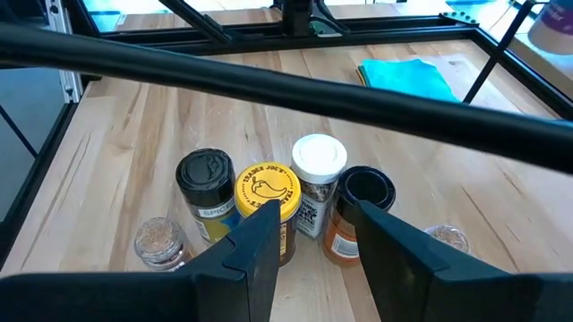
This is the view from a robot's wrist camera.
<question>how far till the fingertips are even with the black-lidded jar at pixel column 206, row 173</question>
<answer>Estimated 109mm.</answer>
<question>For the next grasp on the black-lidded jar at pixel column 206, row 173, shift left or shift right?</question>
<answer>It's left for the black-lidded jar at pixel column 206, row 173.</answer>
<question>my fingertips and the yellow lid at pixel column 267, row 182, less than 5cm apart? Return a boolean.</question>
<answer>False</answer>
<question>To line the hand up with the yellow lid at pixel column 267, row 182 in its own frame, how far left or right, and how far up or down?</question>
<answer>The gripper should go 29mm to the left and 33mm down.</answer>
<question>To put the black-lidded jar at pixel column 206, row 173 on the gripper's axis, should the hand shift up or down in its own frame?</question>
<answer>Shift down.</answer>
